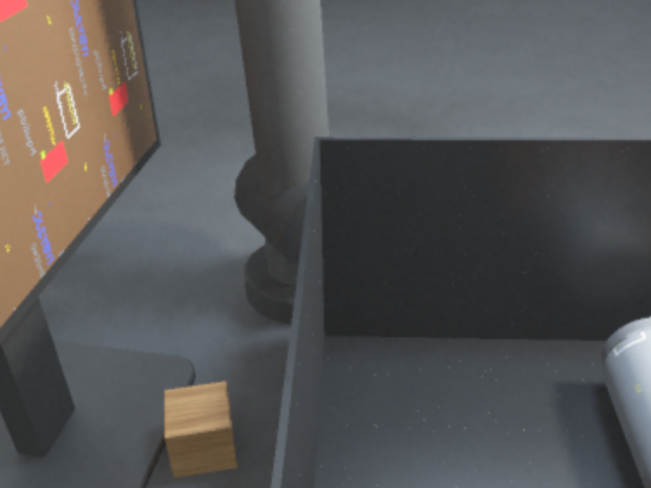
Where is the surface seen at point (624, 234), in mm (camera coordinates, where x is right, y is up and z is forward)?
(264, 8, 632)

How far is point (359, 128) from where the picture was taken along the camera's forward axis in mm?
1114

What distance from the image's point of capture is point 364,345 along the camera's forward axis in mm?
704

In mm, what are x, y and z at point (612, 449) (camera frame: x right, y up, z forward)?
(240, -172, 593)

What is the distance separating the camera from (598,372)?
2.188 ft

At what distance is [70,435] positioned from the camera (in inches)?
23.85

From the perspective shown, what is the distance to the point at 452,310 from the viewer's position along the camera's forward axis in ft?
2.263

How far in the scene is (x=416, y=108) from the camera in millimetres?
1174

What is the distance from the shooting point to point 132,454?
588 millimetres

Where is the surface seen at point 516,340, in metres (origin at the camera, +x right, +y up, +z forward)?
(0.190, -0.096, 0.706)

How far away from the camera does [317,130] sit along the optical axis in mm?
646

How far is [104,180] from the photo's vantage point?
2.068 feet
